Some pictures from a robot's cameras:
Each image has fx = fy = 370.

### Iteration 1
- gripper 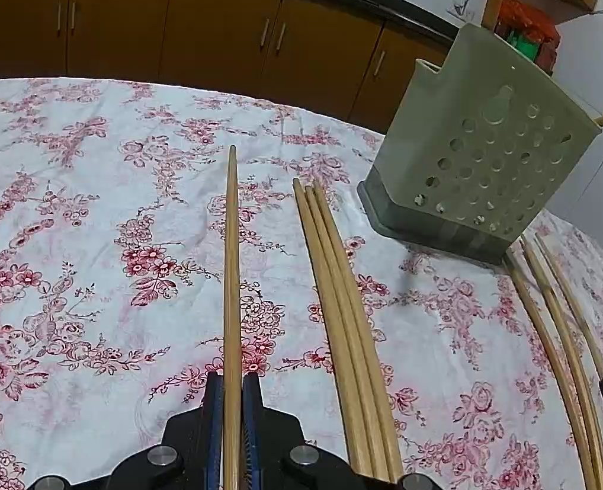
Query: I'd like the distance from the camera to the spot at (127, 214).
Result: 17.1 centimetres

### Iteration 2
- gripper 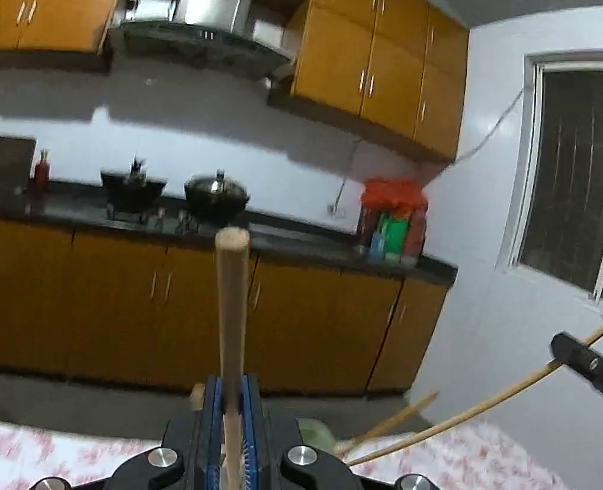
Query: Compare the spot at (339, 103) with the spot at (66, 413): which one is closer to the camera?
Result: the spot at (66, 413)
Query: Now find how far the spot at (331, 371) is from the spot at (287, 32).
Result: 188.1 centimetres
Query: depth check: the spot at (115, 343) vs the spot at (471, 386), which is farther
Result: the spot at (471, 386)
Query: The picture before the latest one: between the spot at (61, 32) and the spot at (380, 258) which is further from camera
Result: the spot at (61, 32)

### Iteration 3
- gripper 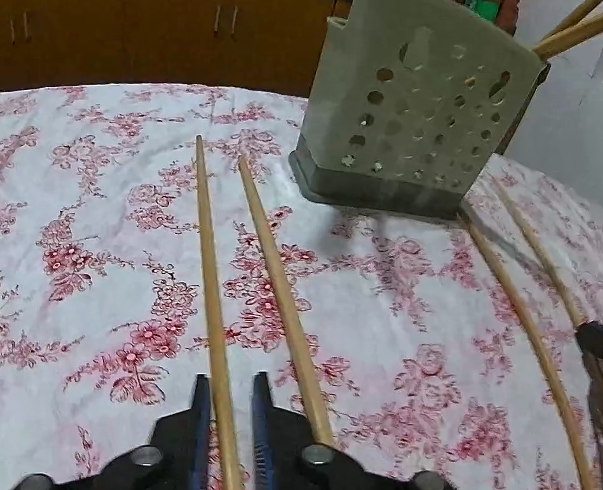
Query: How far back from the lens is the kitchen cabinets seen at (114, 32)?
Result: 103.1 centimetres
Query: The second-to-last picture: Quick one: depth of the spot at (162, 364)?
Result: 145.8 centimetres

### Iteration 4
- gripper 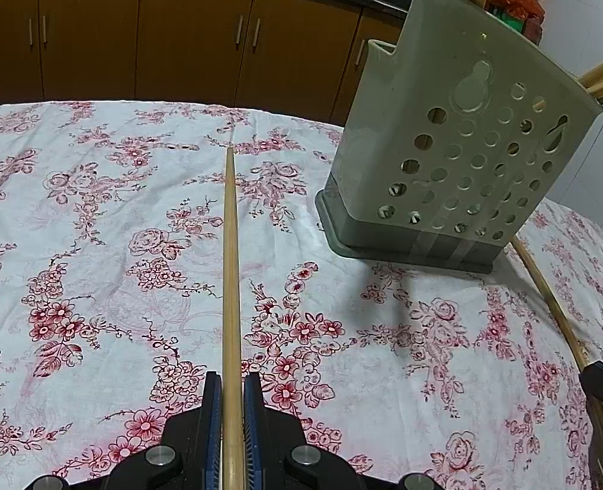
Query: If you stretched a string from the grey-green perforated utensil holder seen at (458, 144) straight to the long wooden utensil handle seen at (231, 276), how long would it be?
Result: 12.5 centimetres
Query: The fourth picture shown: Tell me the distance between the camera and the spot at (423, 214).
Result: 19.2 centimetres

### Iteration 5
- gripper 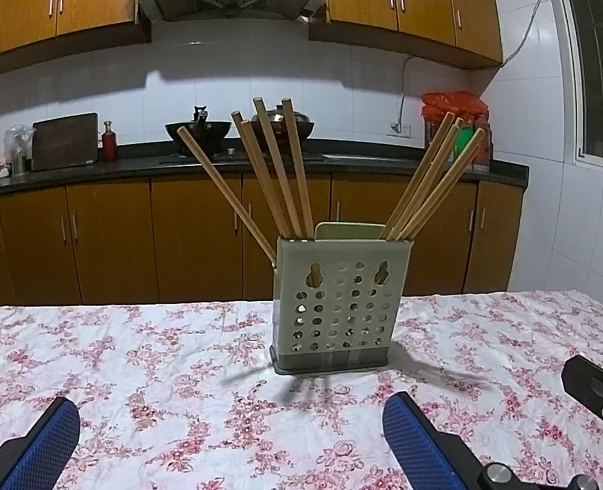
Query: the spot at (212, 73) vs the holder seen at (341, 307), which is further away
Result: the spot at (212, 73)
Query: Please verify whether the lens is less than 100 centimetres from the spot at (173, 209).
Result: no
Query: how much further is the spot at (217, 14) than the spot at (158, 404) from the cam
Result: 140.0 centimetres
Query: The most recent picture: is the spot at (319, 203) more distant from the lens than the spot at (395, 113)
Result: no
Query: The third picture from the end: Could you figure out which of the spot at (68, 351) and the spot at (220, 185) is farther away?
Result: the spot at (220, 185)
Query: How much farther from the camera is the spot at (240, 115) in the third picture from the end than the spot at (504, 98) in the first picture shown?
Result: 12.0 centimetres
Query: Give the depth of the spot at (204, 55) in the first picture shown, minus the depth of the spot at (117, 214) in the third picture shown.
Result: 101.8 centimetres
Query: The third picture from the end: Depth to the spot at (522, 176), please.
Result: 44.8 centimetres
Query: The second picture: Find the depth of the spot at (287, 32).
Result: 184.9 centimetres
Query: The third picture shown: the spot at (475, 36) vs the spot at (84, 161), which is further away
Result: the spot at (84, 161)
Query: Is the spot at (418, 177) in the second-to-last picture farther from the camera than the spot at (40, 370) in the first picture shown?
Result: yes
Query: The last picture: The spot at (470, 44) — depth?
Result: 174.1 centimetres
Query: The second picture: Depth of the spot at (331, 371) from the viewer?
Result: 182.3 centimetres
